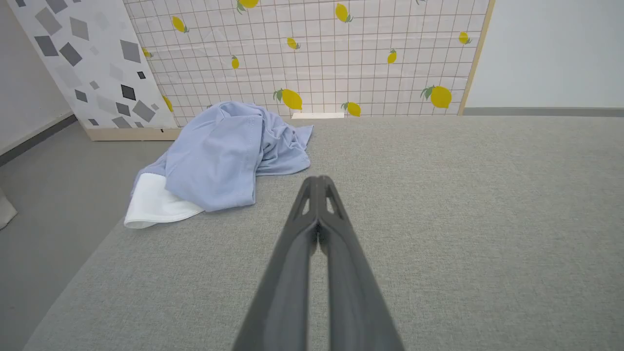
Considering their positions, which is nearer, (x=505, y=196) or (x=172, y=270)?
(x=172, y=270)

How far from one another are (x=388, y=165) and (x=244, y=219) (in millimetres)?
204

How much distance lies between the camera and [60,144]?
128.3 centimetres

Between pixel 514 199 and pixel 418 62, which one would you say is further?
pixel 418 62

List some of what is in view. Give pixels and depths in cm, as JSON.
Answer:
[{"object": "white cloth", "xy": [153, 204], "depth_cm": 28.5}, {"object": "garment", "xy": [224, 150], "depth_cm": 30.7}]

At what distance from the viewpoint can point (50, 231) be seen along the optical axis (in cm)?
78.6

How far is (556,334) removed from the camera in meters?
0.169

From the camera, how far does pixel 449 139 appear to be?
37.7 cm

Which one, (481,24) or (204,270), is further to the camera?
(481,24)

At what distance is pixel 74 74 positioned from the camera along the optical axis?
0.997 meters

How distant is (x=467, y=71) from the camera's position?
84.1cm

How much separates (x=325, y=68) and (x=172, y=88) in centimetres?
65.7

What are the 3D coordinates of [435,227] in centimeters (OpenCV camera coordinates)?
(13.1, 6.5, 24.8)

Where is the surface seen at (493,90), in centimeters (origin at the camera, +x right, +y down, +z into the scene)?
(81.6, -33.6, 103.9)

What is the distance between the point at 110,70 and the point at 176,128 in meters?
0.342

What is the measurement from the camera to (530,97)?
1.042 meters

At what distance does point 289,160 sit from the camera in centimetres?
34.0

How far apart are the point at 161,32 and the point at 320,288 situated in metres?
1.056
